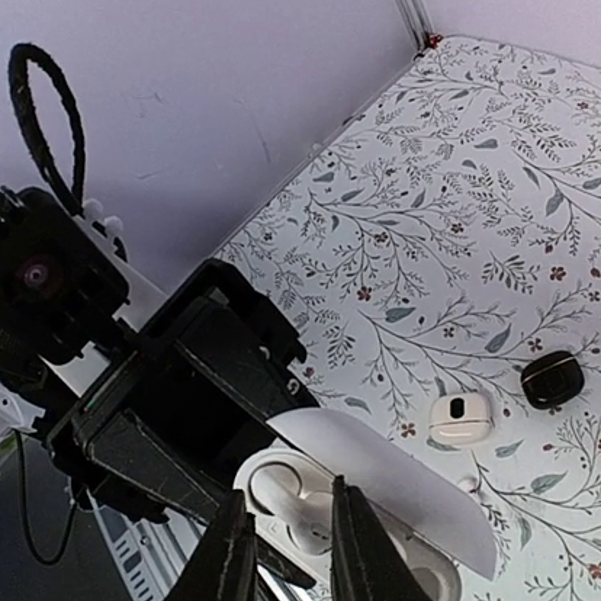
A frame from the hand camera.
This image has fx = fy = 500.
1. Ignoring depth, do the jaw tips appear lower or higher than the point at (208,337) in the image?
lower
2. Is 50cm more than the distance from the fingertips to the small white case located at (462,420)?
yes
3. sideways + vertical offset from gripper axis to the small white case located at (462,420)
right by 14.8cm, down by 20.0cm
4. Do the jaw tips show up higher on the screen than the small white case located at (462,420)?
no
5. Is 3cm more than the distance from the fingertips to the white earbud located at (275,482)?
yes
